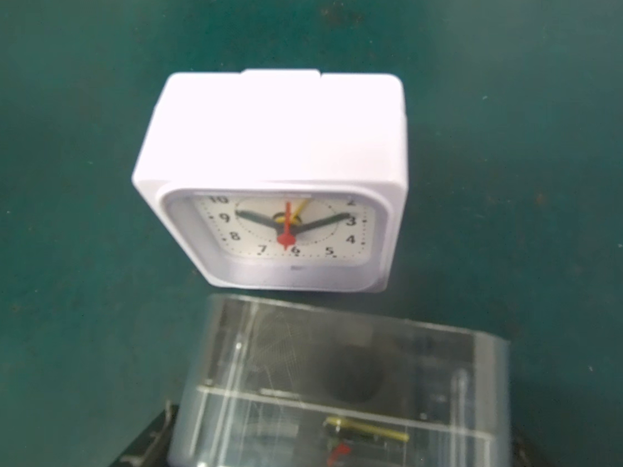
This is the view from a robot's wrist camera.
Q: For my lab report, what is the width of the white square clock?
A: To fit around the white square clock, the fingers should spread 2.4 inches.
